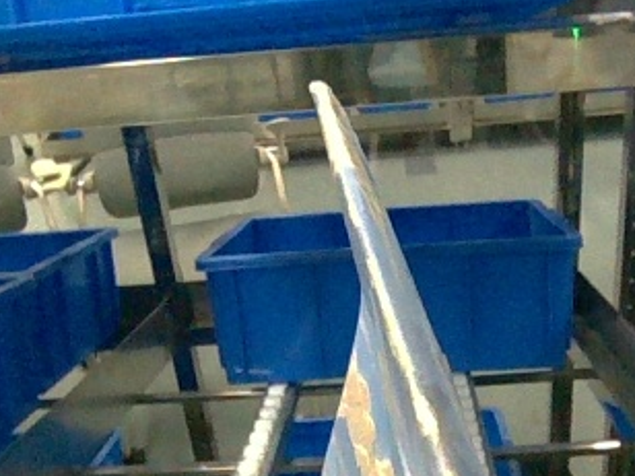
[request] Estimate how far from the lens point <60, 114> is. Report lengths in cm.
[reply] 52.3
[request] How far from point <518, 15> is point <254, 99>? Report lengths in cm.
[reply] 16.4
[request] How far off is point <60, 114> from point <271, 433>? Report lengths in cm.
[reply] 50.7
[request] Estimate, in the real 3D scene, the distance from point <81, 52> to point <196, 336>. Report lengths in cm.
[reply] 88.0
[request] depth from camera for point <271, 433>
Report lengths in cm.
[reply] 92.3
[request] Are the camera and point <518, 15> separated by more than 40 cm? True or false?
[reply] True
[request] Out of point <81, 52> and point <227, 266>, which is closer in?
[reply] point <81, 52>
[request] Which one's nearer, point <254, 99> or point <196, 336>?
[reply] point <254, 99>
